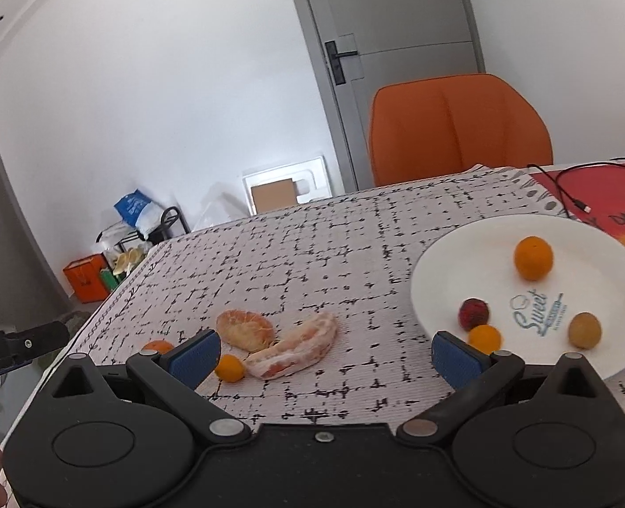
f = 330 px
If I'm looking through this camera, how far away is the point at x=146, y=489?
About 0.04 meters.
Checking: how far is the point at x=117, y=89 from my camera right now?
Estimated at 1.56 meters.
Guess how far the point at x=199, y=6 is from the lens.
About 1.32 meters.
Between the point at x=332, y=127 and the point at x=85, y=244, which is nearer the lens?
The closer one is the point at x=332, y=127.
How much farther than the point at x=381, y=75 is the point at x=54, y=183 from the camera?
About 0.43 meters.
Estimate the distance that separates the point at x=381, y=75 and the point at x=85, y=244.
I get 2.34 meters.
